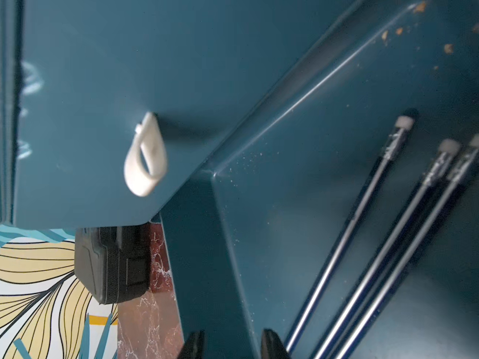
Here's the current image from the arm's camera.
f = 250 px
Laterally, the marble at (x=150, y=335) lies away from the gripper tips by 11.5 centimetres left.
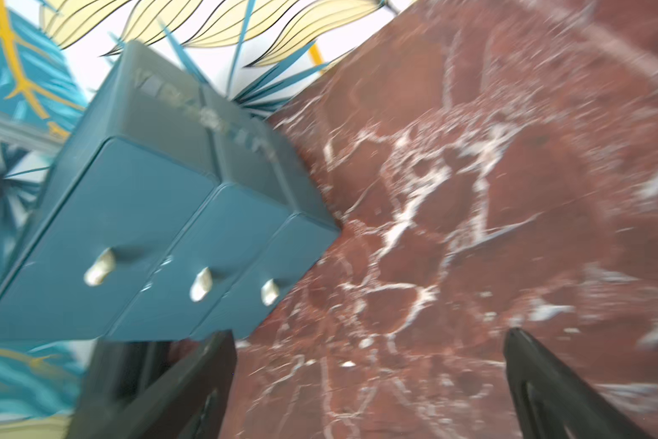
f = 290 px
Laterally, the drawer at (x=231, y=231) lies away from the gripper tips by 12.3 centimetres left.
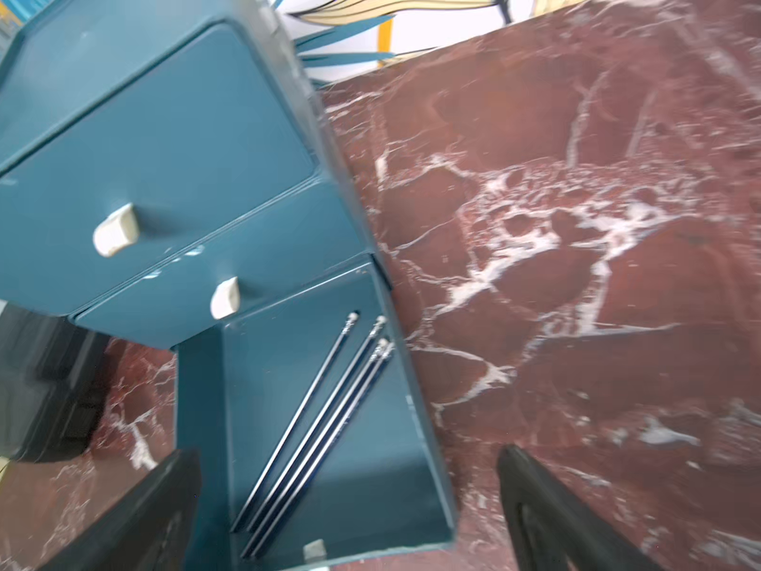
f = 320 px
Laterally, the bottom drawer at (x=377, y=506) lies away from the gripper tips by 2.1 centimetres right.
